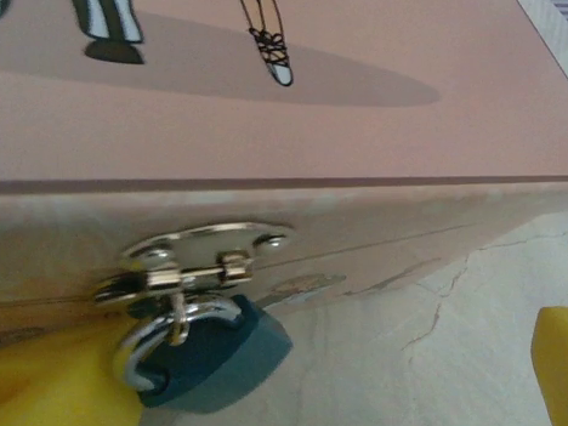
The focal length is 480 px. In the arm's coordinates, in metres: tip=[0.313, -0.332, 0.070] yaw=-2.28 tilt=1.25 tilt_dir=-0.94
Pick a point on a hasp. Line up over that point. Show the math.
Hasp: at (192, 260)
Spot straight below the gripper: (231, 395)
Gap right in the image ~ -0.035 m
Gap up in the image ~ 0.001 m
Image right, in the arm's axes = (cos(yaw), sin(yaw)) = (cos(-2.28), sin(-2.28)) = (-0.651, -0.759)
Image up, in the arm's axes = (-sin(yaw), cos(yaw)) = (0.759, -0.651)
Move = gap right * image right + gap up * image up = -0.035 * (-0.651, -0.759) + 0.001 * (0.759, -0.651) = (0.024, 0.026) m
Goal = tip + move = (0.313, -0.332) + (0.024, 0.026) = (0.337, -0.306) m
Length of the move = sqrt(0.024**2 + 0.026**2) = 0.035 m
Lined up before the move (within 0.02 m)? 0.035 >= 0.02, so no
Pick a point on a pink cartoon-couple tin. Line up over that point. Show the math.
Pink cartoon-couple tin: at (416, 44)
Spot straight below the gripper: (231, 395)
Gap right in the image ~ -0.003 m
Gap up in the image ~ 0.053 m
Image right, in the arm's axes = (cos(yaw), sin(yaw)) = (cos(-2.28), sin(-2.28)) = (-0.651, -0.759)
Image up, in the arm's axes = (-sin(yaw), cos(yaw)) = (0.759, -0.651)
Move = gap right * image right + gap up * image up = -0.003 * (-0.651, -0.759) + 0.053 * (0.759, -0.651) = (0.042, -0.032) m
Goal = tip + move = (0.313, -0.332) + (0.042, -0.032) = (0.355, -0.364) m
Length of the move = sqrt(0.042**2 + (-0.032)**2) = 0.053 m
Lined up before the move (within 0.02 m)? 0.053 >= 0.02, so no
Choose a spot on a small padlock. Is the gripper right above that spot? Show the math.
Small padlock: at (204, 362)
Spot straight below the gripper: (231, 395)
Gap right in the image ~ -0.024 m
Gap up in the image ~ -0.007 m (measured parallel to the ground, though from here the point appears above the landing spot)
Image right, in the arm's axes = (cos(yaw), sin(yaw)) = (cos(-2.28), sin(-2.28)) = (-0.651, -0.759)
Image up, in the arm's axes = (-sin(yaw), cos(yaw)) = (0.759, -0.651)
Move = gap right * image right + gap up * image up = -0.024 * (-0.651, -0.759) + (-0.007) * (0.759, -0.651) = (0.010, 0.023) m
Goal = tip + move = (0.313, -0.332) + (0.010, 0.023) = (0.323, -0.309) m
Length of the move = sqrt(0.010**2 + 0.023**2) = 0.025 m
Lined up (within 0.02 m)? 0.025 >= 0.02, so no
